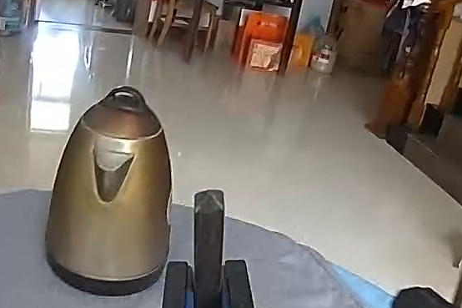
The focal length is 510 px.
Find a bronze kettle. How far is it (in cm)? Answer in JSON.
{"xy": [107, 224], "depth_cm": 54.7}
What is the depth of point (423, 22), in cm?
280.8
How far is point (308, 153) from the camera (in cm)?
267.0
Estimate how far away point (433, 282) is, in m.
1.719
